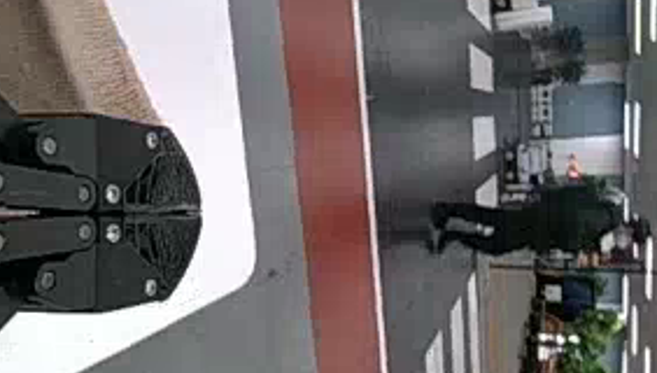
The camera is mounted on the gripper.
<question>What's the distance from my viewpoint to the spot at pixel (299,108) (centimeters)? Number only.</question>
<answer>245.3</answer>
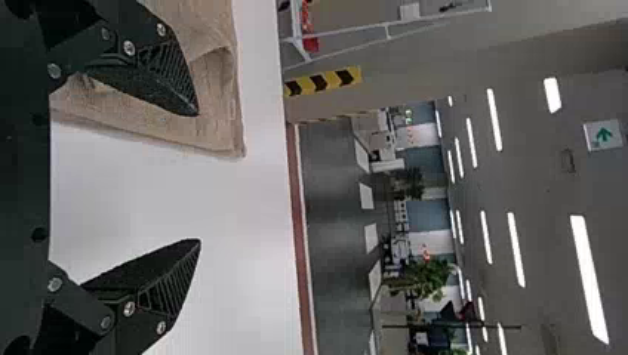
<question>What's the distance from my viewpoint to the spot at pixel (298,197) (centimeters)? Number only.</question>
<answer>311.8</answer>
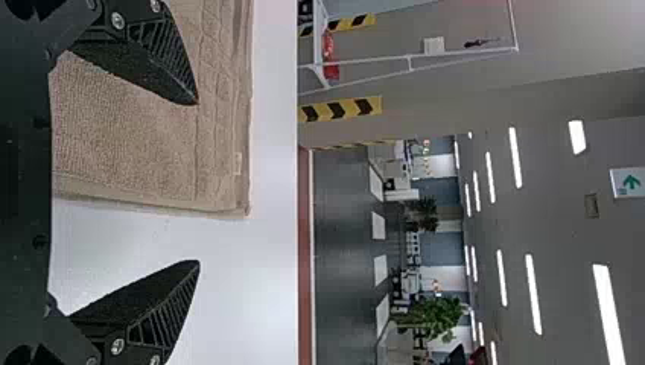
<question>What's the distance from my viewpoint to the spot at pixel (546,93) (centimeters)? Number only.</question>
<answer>201.1</answer>
